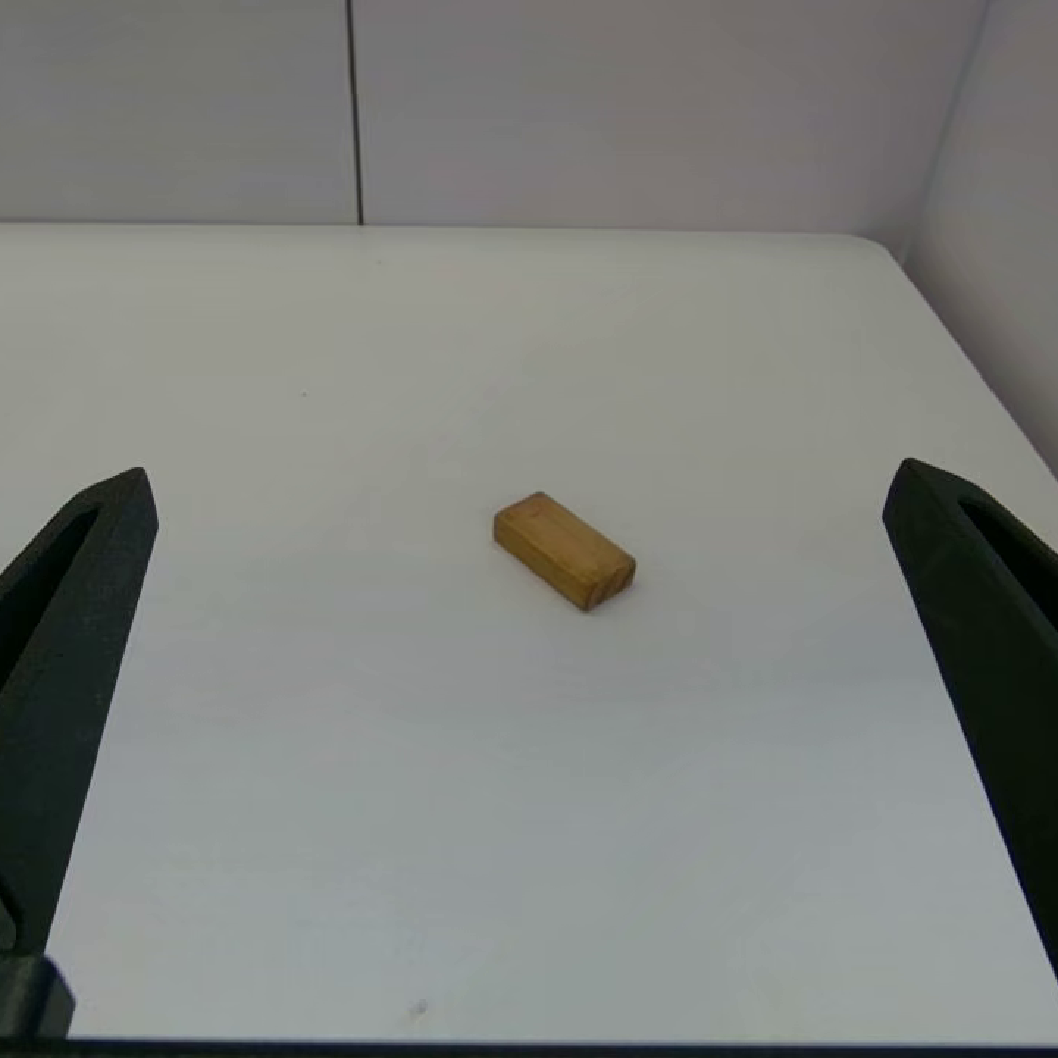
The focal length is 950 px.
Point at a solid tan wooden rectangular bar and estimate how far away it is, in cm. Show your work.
Position in the image: (581, 563)
Edge pixels: (506, 507), (617, 591)
Apparent size = sqrt((617 - 506)**2 + (591 - 507)**2) = 139 px
Actual size ~ 6.2 cm
Depth = focal length * actual size / apparent size = 950 * 6.2 / 139 = 42.4 cm
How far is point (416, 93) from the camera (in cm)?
60.9
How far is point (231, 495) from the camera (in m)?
0.448
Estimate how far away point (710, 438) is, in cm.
48.3
